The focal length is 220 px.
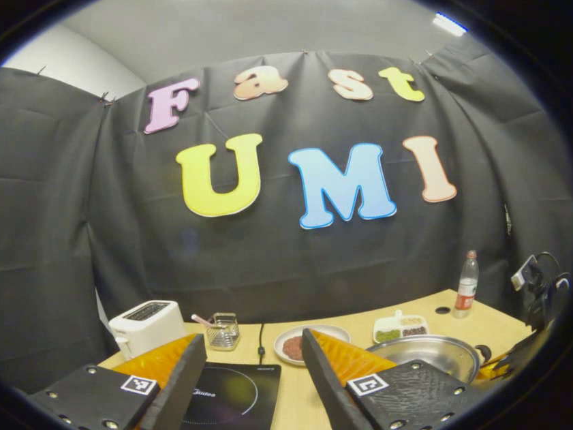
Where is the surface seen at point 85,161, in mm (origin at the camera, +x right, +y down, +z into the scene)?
(-1046, -355, 756)

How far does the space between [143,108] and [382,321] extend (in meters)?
1.571

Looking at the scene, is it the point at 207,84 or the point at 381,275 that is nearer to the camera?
the point at 381,275

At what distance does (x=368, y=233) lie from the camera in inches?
30.95

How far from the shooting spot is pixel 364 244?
782 mm

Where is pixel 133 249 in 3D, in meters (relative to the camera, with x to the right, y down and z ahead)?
(-0.652, 0.164, 0.760)

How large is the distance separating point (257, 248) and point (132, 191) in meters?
0.640

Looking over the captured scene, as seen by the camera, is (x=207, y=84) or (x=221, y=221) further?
(x=207, y=84)

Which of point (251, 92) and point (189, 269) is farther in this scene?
point (251, 92)

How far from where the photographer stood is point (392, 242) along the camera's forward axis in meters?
0.779

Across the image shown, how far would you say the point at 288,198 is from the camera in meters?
0.804

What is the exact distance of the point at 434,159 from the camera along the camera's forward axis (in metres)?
0.814

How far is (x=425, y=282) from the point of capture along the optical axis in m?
0.745

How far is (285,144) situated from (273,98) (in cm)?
29.4

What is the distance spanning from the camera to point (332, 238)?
787mm

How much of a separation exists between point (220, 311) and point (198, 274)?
194mm

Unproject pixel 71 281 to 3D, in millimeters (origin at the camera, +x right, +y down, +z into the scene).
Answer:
(-911, 317, 545)

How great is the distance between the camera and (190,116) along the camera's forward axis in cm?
87.0

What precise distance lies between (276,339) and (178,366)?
60.4cm

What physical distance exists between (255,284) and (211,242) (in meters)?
0.246

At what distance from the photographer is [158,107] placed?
89.0 centimetres
